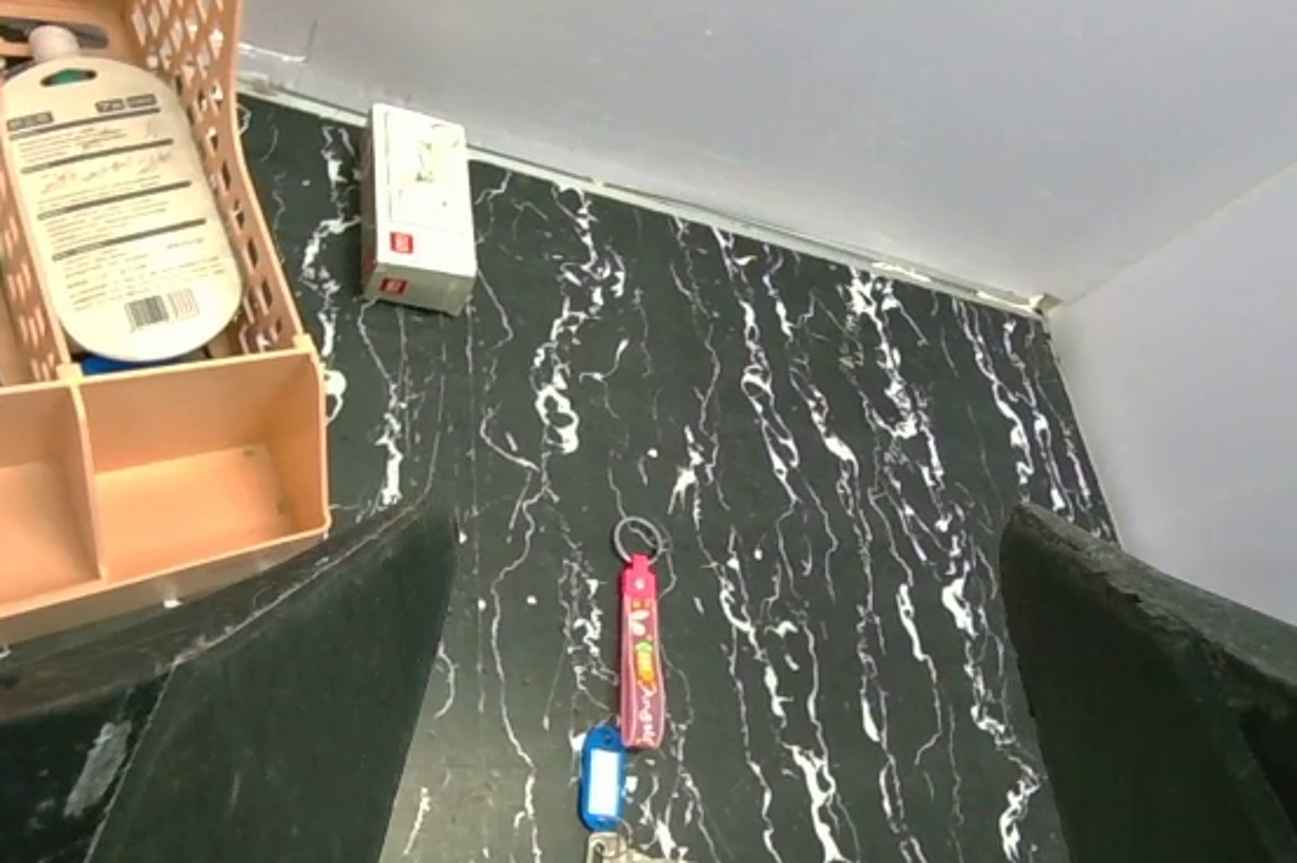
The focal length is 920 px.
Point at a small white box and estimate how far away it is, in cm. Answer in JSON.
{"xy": [413, 209], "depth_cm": 49.8}
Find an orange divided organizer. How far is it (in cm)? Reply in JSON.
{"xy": [153, 484], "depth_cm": 39.3}
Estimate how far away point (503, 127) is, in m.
0.604
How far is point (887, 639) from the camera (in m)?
0.601
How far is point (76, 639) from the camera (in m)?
0.353
